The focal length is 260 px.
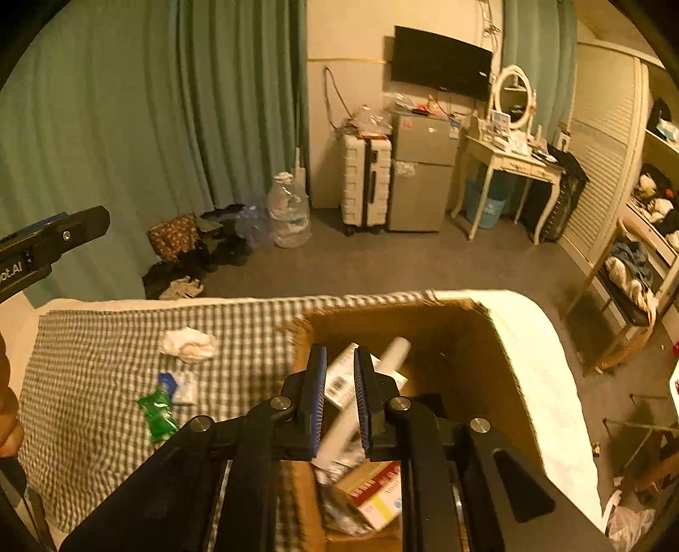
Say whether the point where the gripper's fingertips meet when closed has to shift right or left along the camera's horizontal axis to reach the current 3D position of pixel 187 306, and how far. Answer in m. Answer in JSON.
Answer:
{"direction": "left", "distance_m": 0.317}

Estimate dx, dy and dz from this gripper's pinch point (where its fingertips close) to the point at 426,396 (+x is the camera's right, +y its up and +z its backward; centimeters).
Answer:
(12.7, -12.9, -21.0)

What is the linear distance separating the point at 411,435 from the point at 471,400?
30.6 cm

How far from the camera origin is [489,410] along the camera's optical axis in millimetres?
251

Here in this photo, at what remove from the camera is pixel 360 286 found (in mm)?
1347

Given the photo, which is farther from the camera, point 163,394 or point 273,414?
point 163,394

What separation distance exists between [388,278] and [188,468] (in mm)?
1385

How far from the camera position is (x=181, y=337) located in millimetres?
393

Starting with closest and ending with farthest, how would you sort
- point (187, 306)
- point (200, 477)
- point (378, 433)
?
point (200, 477), point (378, 433), point (187, 306)

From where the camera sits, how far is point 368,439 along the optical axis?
6.7 cm

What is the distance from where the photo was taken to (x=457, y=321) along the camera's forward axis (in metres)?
0.324

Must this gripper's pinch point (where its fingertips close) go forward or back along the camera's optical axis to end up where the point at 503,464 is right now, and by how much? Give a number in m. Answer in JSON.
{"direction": "back", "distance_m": 0.082}

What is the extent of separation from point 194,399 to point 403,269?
1285 mm

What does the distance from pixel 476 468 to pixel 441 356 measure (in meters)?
0.356

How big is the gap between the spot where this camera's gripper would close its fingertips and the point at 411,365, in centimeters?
28.3

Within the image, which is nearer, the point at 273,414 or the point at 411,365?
the point at 273,414

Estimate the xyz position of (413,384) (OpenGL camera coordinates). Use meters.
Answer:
(0.111, -0.151, -0.356)

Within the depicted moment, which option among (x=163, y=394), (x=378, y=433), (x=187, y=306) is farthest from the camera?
(x=187, y=306)

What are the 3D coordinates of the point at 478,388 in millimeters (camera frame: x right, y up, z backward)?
(180, -135, -281)

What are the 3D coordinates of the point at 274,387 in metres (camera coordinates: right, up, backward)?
(-0.100, -0.161, -0.371)

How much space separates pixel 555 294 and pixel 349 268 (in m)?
1.389

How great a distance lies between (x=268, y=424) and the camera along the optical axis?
0.065 meters

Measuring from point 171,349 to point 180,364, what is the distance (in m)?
0.032

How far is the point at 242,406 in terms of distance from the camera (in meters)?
0.341

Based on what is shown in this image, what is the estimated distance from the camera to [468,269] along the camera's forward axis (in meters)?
1.450

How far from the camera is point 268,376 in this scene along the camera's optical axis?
38.3 centimetres

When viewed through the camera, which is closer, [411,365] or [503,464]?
[503,464]
